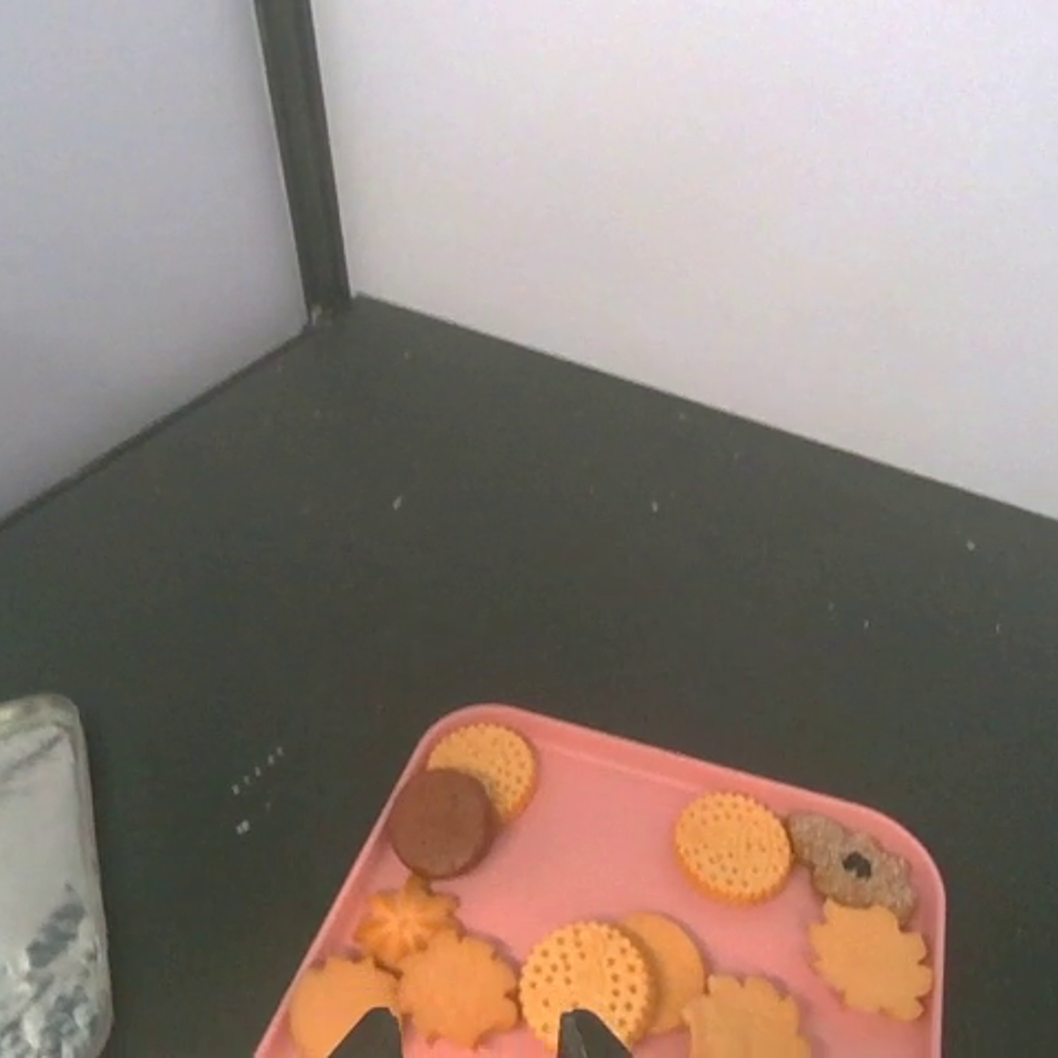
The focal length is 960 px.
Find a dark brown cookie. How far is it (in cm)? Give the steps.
Position in the image: (444, 821)
Edges: (389, 824), (497, 824)
Apparent size = 497 − 389 = 108 px
Actual size ≈ 4.4 cm
Depth = focal length × actual size ÷ apparent size = 960 × 4.4 ÷ 108 = 39.1 cm
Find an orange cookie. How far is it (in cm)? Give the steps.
Position in the image: (730, 832)
Edges: (675, 848), (790, 848)
Apparent size = 790 − 675 = 115 px
Actual size ≈ 4.6 cm
Depth = focal length × actual size ÷ apparent size = 960 × 4.6 ÷ 115 = 38.4 cm
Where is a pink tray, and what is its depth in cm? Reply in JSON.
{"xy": [580, 860], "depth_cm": 39.4}
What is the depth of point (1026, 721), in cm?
43.6
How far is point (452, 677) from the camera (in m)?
0.475
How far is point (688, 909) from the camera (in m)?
0.375
